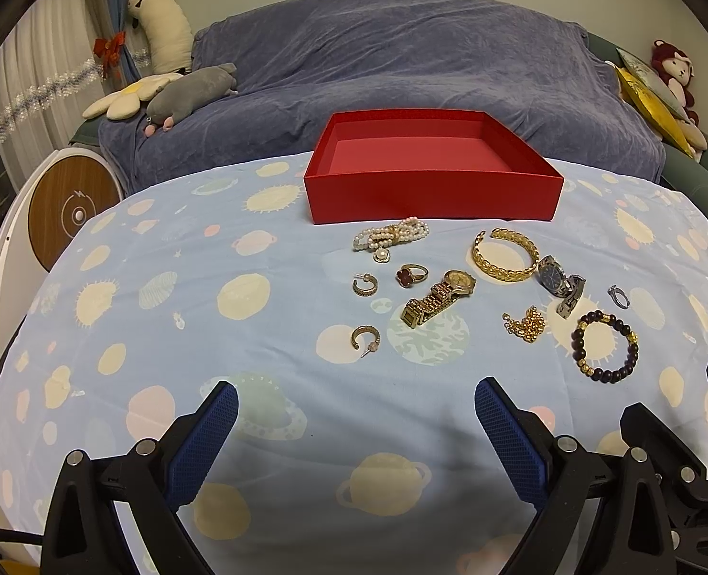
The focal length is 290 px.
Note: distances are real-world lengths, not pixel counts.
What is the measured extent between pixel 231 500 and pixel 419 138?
483 mm

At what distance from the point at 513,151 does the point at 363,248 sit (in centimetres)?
25.0

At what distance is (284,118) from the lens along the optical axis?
0.773m

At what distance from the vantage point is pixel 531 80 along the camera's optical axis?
0.813m

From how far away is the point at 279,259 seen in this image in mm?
242

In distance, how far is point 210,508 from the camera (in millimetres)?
111

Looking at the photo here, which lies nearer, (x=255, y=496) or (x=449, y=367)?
(x=255, y=496)

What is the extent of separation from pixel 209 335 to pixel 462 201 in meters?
0.235

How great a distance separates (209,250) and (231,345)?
0.408ft

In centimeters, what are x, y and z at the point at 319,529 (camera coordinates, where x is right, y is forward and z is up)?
(-1.7, 10.5, -11.4)

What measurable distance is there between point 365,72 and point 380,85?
25.6cm

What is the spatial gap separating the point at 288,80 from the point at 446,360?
4.175 ft

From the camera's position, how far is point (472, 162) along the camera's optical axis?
344 mm

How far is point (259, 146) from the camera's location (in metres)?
0.821

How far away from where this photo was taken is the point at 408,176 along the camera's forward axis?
23.1cm

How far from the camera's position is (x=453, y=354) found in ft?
0.546

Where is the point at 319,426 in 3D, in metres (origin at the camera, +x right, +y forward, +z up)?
(-0.019, 0.144, -0.073)

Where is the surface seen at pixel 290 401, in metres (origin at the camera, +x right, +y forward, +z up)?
(-0.036, 0.155, -0.064)

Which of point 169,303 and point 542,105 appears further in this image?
point 542,105

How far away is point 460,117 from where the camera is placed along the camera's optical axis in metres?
0.386

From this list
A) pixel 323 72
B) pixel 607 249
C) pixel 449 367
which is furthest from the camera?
pixel 323 72

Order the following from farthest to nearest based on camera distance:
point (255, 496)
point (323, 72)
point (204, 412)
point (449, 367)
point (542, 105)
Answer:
point (323, 72) > point (542, 105) > point (449, 367) > point (255, 496) > point (204, 412)

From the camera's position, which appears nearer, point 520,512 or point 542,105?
point 520,512
